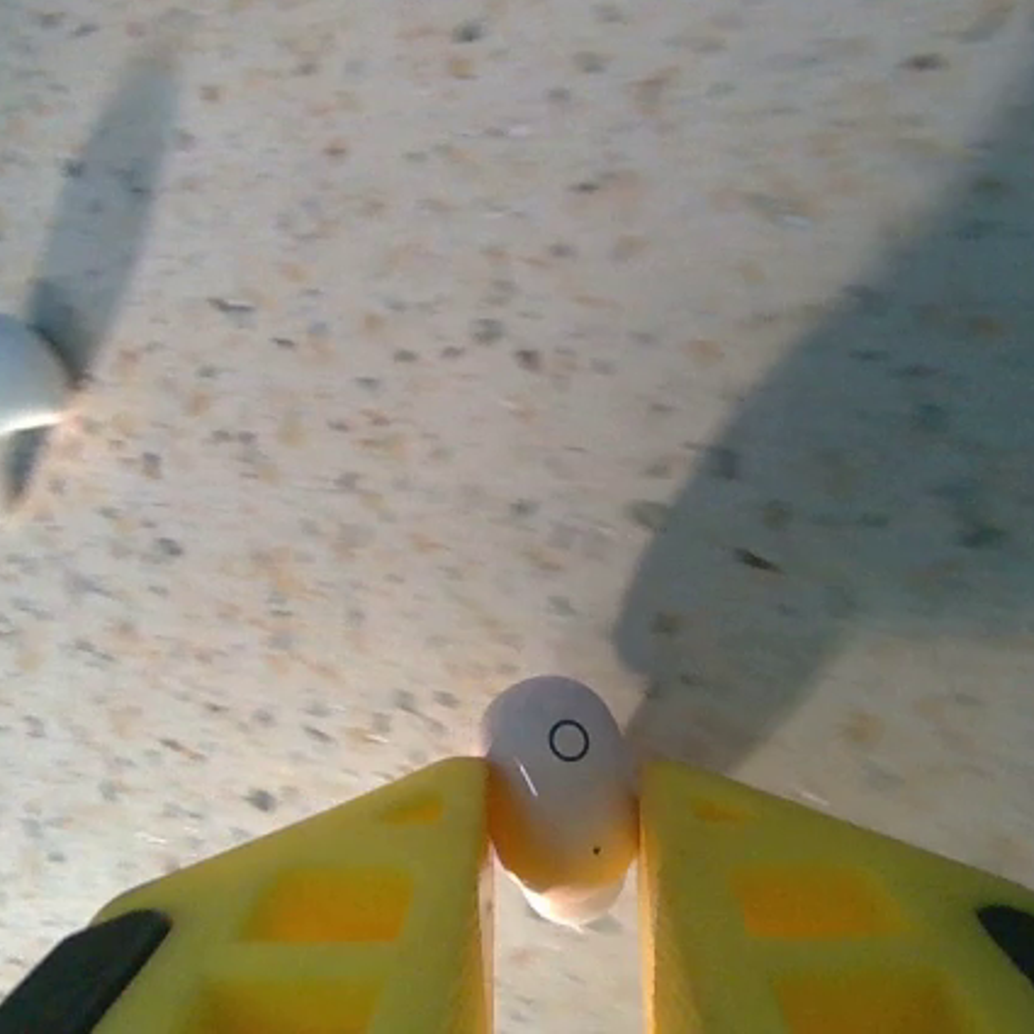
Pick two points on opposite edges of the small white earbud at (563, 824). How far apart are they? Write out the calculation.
True span ~ 2.6 cm
Edges: (554, 678), (570, 926)
Apparent span = sqrt((570 - 554)**2 + (926 - 678)**2) = 249 px
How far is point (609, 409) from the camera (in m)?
0.100
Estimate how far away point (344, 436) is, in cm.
11.5
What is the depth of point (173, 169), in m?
0.122
